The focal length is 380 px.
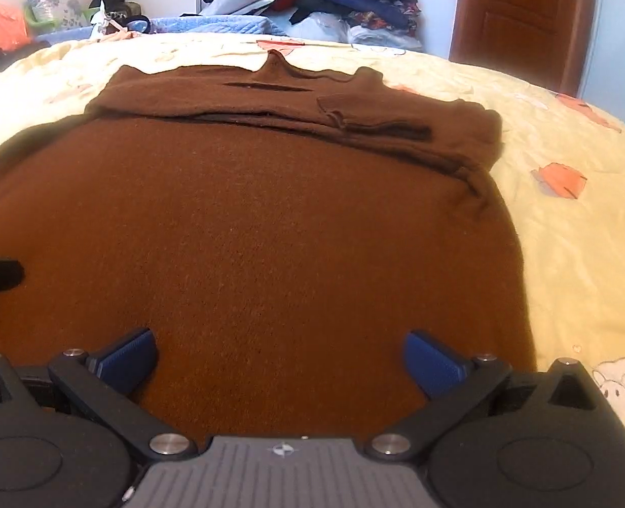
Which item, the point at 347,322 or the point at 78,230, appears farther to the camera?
the point at 78,230

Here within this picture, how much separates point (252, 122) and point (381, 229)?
163 millimetres

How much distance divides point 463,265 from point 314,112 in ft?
0.622

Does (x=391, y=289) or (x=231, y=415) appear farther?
(x=391, y=289)

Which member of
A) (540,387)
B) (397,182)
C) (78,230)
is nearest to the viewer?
(540,387)

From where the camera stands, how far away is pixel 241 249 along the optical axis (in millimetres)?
180

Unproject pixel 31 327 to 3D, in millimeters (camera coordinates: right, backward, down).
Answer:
(-123, -131, 34)

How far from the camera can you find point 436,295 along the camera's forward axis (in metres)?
0.164

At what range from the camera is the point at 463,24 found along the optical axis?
6.354ft

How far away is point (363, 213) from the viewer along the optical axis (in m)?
0.211

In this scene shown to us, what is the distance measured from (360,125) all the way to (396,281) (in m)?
0.159

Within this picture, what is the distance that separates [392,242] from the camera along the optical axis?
7.53 inches

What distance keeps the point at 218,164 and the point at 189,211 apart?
57 millimetres

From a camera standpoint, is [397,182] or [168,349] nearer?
[168,349]

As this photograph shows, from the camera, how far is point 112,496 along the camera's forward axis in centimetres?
4.0

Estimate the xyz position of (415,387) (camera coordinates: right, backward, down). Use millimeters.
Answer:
(39, -129, 49)

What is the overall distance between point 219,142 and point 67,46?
0.658 m

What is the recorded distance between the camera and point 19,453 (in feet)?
0.134

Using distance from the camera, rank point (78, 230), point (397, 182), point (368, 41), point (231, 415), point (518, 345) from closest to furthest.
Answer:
point (231, 415) → point (518, 345) → point (78, 230) → point (397, 182) → point (368, 41)

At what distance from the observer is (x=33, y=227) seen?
182 mm

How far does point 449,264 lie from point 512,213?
9.5 cm

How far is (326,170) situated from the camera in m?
0.248

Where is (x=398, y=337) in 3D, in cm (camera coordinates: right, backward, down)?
(3.5, -14.7, 3.3)
